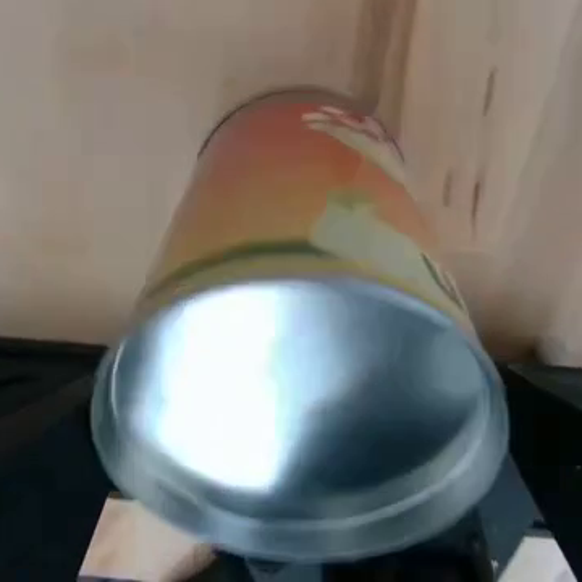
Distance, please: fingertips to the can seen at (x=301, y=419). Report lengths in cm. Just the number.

2.4

